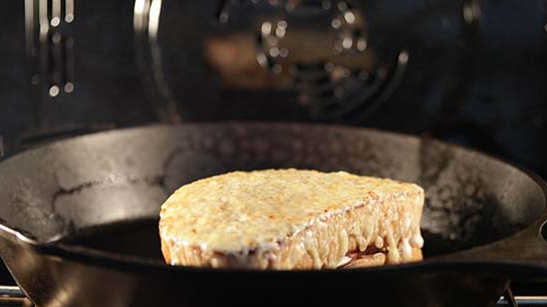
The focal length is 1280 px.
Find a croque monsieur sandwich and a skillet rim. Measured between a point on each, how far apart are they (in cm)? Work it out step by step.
Croque monsieur sandwich: at (292, 222), depth ≈ 60.2 cm
Skillet rim: at (160, 265), depth ≈ 51.6 cm
Gap across the image ≈ 5.6 cm
Depth gap = 60.2 - 51.6 = 8.6 cm
Distance = √(gap across the image² + depth gap²) = √(5.6² + 8.6²) = 10.3 cm
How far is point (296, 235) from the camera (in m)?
0.593
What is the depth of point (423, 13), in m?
0.781
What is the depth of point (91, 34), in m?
0.802
